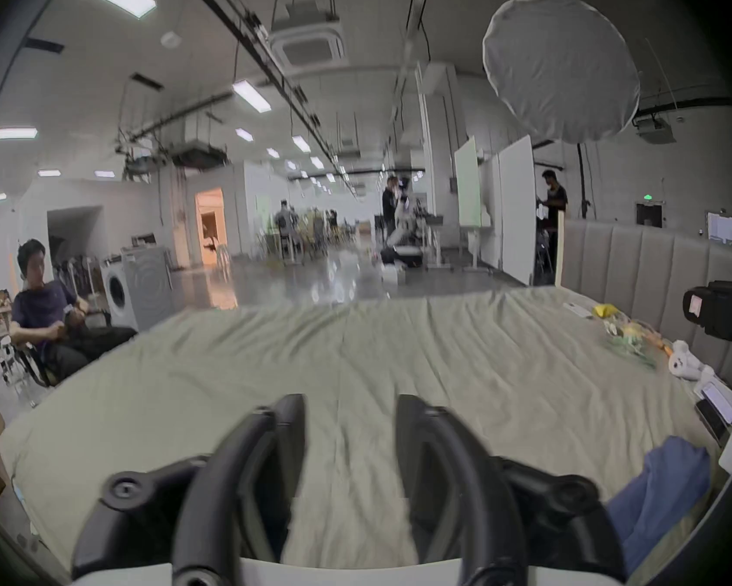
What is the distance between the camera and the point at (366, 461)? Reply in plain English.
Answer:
About 31 cm from the camera.
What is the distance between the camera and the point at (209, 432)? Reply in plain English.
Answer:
About 34 cm from the camera.
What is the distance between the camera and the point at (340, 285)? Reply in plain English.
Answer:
About 348 cm from the camera.
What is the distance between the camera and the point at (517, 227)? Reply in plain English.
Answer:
About 271 cm from the camera.
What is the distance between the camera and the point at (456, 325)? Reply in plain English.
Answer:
About 75 cm from the camera.
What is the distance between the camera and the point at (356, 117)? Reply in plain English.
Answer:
About 637 cm from the camera.
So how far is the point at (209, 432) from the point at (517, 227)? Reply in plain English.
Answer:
approx 342 cm
